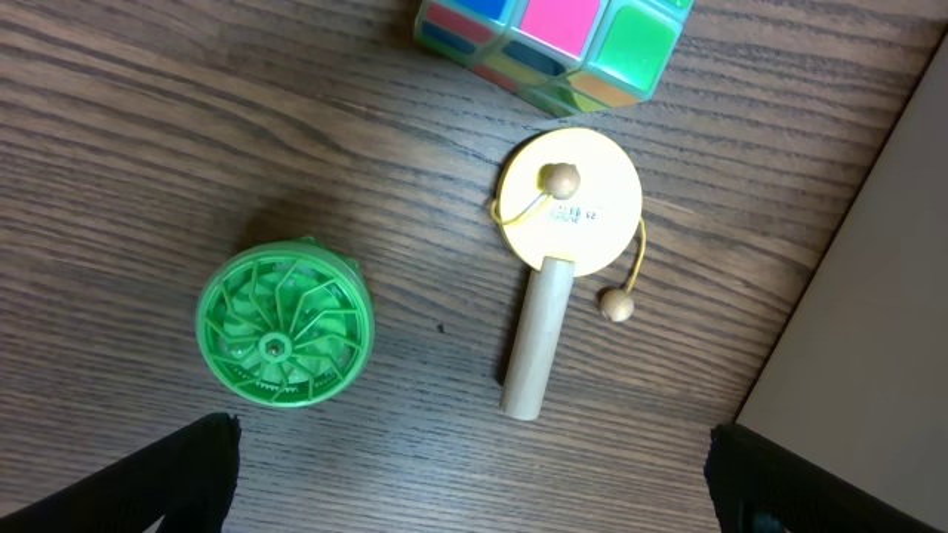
(1) Trimming the picture strip by strip from its top, does the green ribbed toy survive longer than the pastel puzzle cube at 573,52?
Solution: Yes
(2) Swiping the green ribbed toy toward the gripper: left or right, from the camera's view?
Solution: Right
(3) From the camera's view, if the gripper moved a little rightward, would the space between it and the green ribbed toy get smaller or larger?
Solution: Larger
(4) If the image is revealed gradually from the bottom up, which of the green ribbed toy or the pastel puzzle cube at 573,52 appears last?
Solution: The pastel puzzle cube
